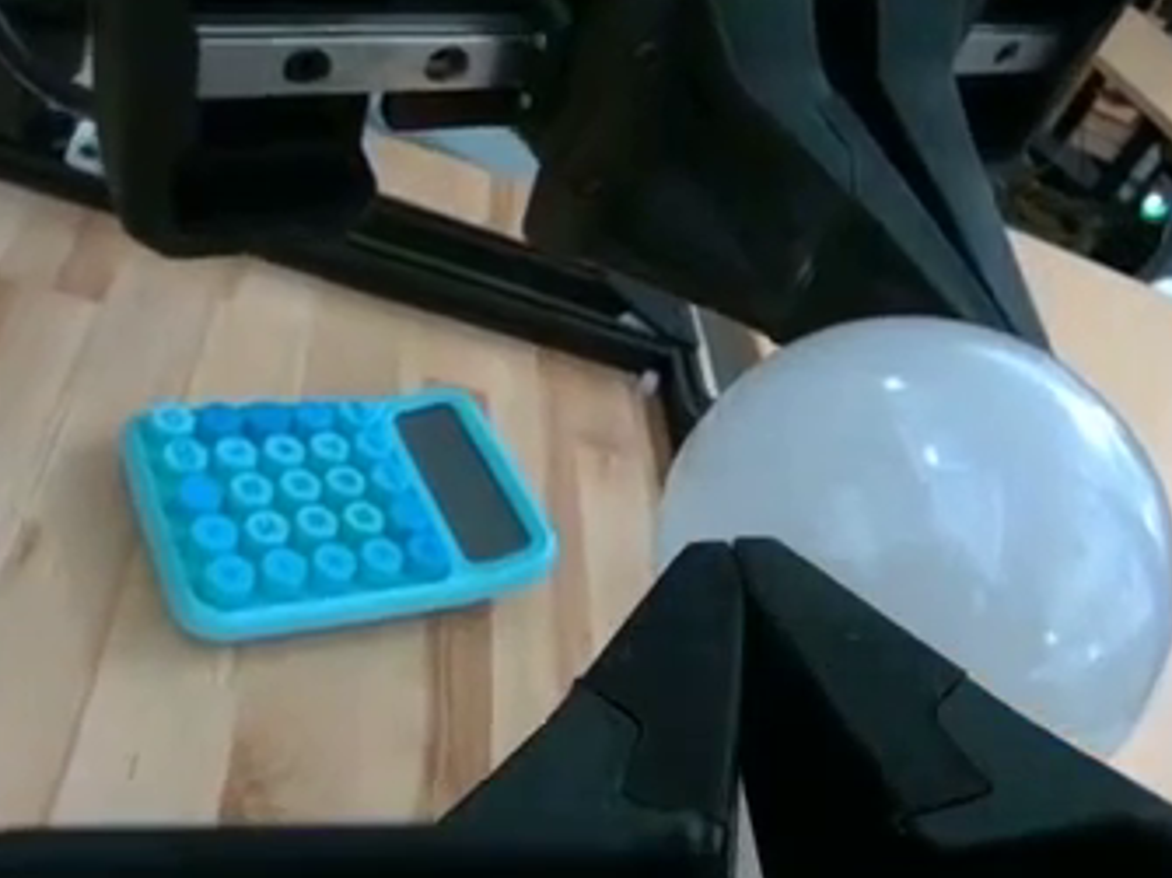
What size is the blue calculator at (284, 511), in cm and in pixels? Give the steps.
True size ≈ 16.1 cm
Opposite edges: (144, 530), (522, 479)
Size in pixels = √((522 - 144)² + (530 - 479)²) = 381 px
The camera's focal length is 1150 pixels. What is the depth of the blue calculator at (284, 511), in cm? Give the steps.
Depth = focal length · true size / size in pixels = 1150 · 16.1 / 381 = 48.6 cm
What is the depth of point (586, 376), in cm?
65.2
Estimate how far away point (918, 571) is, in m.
0.13
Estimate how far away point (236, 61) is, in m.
0.14
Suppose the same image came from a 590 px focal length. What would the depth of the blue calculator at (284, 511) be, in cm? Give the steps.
Depth = focal length · true size / size in pixels = 590 · 16.1 / 381 = 24.9 cm
